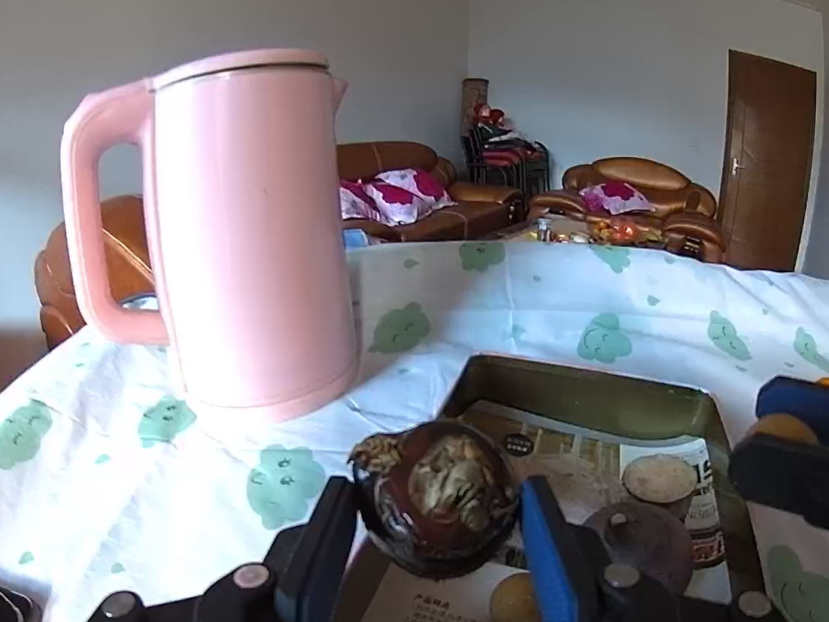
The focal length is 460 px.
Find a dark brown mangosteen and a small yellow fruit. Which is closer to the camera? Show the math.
Dark brown mangosteen: at (439, 505), depth: about 10.5 cm
Small yellow fruit: at (514, 602), depth: about 15.1 cm
Comparison: 10.5 < 15.1
Closer: dark brown mangosteen
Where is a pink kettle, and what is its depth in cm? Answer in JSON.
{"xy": [247, 234], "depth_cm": 23.3}
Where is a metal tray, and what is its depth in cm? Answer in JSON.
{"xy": [590, 388], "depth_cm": 25.9}
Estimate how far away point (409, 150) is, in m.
3.235
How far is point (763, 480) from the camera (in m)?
0.089
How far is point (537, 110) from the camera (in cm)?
387.0
